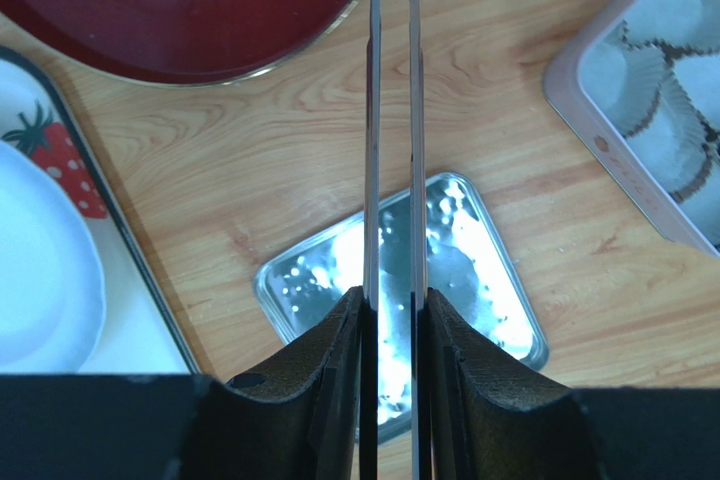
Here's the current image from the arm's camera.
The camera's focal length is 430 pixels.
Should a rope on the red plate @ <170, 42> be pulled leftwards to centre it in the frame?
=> no
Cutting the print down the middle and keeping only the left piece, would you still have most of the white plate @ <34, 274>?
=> yes
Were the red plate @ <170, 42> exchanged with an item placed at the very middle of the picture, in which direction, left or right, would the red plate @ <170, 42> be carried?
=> right
